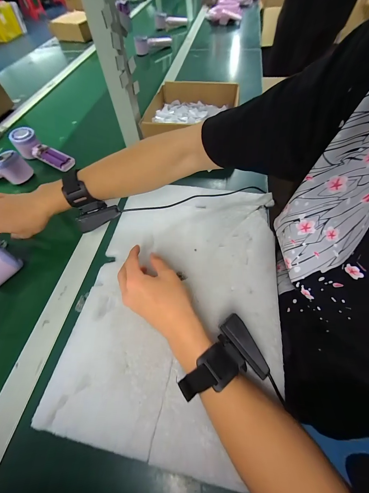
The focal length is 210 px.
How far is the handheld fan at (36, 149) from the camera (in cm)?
52.9
